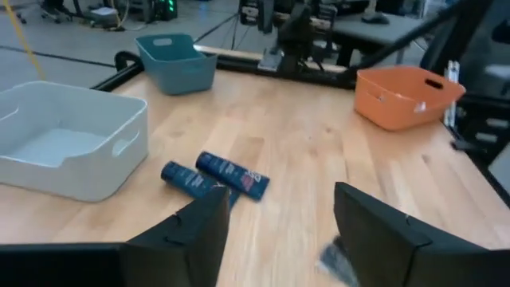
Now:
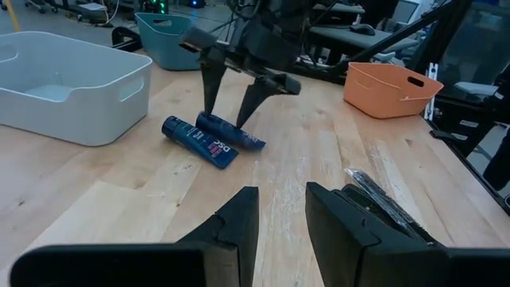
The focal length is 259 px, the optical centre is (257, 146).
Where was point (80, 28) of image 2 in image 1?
[93, 34]
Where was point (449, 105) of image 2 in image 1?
[473, 105]
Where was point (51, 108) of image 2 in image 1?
[48, 173]
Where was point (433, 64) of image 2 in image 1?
[452, 62]
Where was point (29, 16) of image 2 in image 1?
[46, 27]
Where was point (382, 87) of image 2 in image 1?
[394, 99]
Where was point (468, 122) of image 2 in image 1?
[496, 120]
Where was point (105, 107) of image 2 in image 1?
[100, 166]
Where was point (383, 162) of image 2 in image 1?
[396, 190]
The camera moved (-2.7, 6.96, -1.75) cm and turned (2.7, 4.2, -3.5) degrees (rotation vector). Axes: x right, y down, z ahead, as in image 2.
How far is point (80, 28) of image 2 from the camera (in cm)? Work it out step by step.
In image 1: (93, 34)
Lens distortion: small
With the camera's turn undone = (93, 34) rotated by (-2.7, -4.2, 3.5) degrees = (76, 32)
Parallax in x = 76 - 80 = -4 px, too small to triangulate
Depth by eye: about 334.4 cm
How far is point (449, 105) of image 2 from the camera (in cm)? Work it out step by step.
In image 1: (473, 105)
Lens distortion: small
With the camera's turn undone = (473, 105) rotated by (-2.7, -4.2, 3.5) degrees = (443, 131)
Parallax in y = 131 - 105 = 26 px
Pixels from centre = 131 - 146 = -15 px
Depth = (focal length * move down - pixels from centre * move ahead) / parallax = (259 * 6.96 - (-15) * (-1.75)) / 26 = (1802.64 - 26.25) / 26 = 1776.39 / 26 = 68.3 cm
